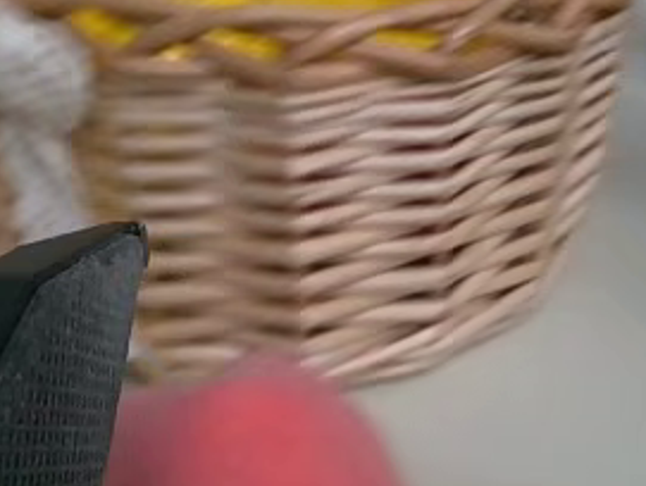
How far is the surface at (346, 36) from me, looking through this camera in m? Format: JSON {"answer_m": 0.181}
What's the depth to the surface at (499, 175) in m? Format: JSON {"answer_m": 0.218}
What's the camera's distance to the surface at (32, 294) in m? Format: JSON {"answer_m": 0.076}
Out of the surface at (556, 265) and the surface at (170, 394), which is closer in? Format: JSON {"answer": "surface at (170, 394)"}
distance camera the surface at (334, 372)
In m, please. Format: JSON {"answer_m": 0.233}
Find the distance between the surface at (528, 217) and the camera. In m, please. Format: JSON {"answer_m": 0.231}
Quick check: how far is the surface at (528, 217) from the surface at (32, 294) in m? Format: JSON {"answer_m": 0.172}
